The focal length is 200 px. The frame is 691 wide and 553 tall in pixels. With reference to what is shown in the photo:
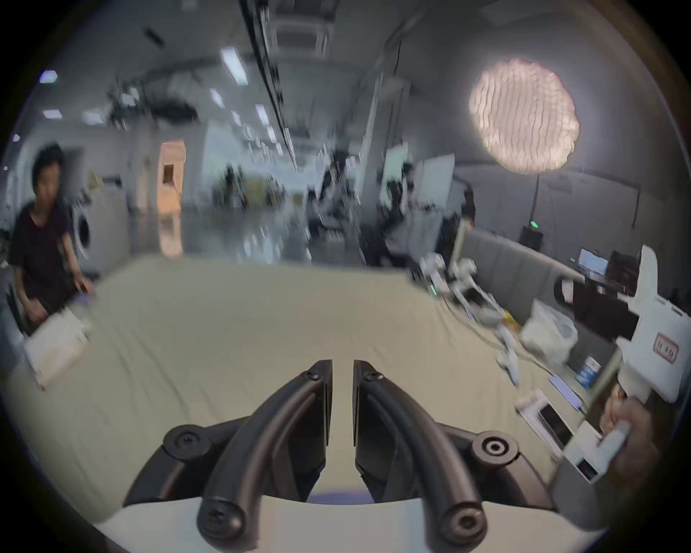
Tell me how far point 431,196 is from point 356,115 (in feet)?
16.216

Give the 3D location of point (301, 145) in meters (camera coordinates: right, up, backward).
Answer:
(-1.439, 4.254, -5.624)

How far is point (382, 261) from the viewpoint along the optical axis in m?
2.769

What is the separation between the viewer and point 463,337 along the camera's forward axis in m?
0.633

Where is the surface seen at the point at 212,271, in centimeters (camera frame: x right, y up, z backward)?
(-58.0, 2.4, -76.7)

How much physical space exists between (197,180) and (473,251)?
7.049m

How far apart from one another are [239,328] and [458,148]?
8.122m

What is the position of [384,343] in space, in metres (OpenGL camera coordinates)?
(0.111, -0.189, -0.556)

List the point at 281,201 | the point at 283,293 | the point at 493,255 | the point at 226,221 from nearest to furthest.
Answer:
1. the point at 283,293
2. the point at 493,255
3. the point at 226,221
4. the point at 281,201

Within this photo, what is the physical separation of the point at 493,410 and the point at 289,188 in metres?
6.976

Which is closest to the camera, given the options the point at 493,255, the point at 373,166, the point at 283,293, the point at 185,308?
the point at 185,308

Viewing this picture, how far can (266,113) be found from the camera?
16.027 ft

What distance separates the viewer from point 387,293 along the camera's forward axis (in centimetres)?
88.6

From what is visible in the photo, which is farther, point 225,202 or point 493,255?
point 225,202

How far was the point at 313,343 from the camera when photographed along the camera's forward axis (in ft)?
1.670

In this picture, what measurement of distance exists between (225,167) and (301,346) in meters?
6.961

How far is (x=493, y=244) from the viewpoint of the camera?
3.107 feet

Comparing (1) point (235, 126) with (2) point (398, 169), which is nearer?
(2) point (398, 169)

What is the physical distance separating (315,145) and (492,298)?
6.689 metres

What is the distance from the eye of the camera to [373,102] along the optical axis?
4.645 metres

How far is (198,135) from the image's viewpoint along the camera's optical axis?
164.41 inches

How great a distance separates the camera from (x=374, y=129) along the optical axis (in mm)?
4867

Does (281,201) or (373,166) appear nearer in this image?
(373,166)
